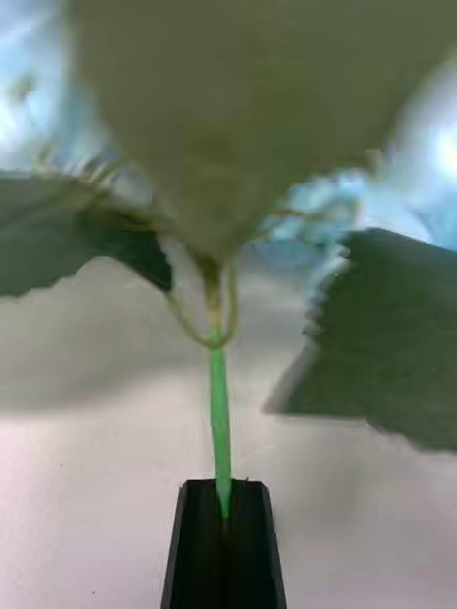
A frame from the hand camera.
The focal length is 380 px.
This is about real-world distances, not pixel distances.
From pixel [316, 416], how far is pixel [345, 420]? approx. 1.0 cm
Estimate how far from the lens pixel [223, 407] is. approx. 12.8 cm
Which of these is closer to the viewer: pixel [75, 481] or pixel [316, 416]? pixel [75, 481]
